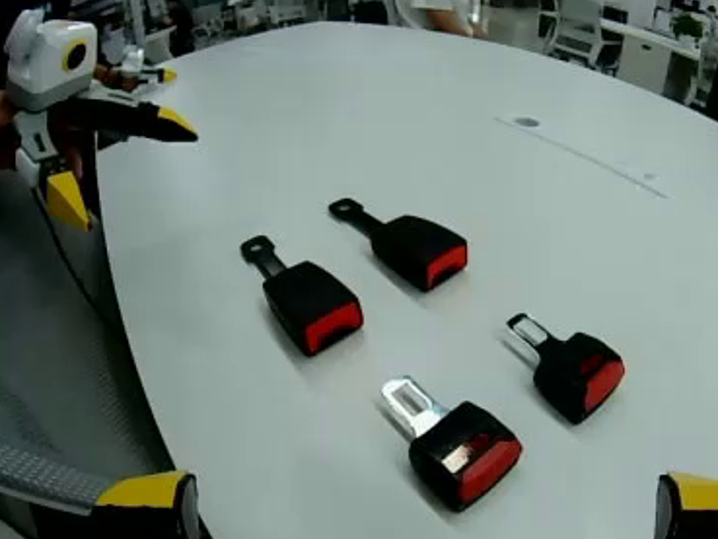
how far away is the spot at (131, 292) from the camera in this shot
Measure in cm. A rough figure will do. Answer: 35
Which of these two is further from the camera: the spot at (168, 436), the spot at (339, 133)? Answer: spot at (339, 133)
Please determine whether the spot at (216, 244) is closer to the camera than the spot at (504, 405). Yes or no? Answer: no
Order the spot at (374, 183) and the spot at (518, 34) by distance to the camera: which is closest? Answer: spot at (374, 183)
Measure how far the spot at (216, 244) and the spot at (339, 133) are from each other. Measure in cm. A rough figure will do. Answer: 29
